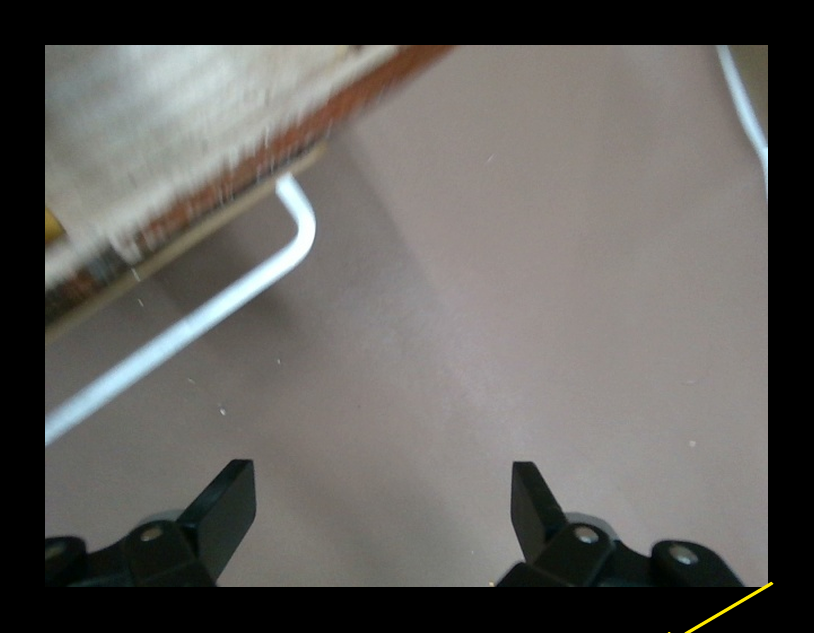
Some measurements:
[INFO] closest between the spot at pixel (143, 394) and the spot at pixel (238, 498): The spot at pixel (238, 498)
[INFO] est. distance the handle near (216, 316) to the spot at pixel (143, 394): 0.07 meters
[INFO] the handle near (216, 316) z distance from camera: 0.32 meters
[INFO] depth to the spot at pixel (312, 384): 0.35 meters
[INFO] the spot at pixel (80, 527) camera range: 0.31 meters
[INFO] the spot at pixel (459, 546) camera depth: 0.41 meters
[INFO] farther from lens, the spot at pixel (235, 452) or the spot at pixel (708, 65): The spot at pixel (708, 65)
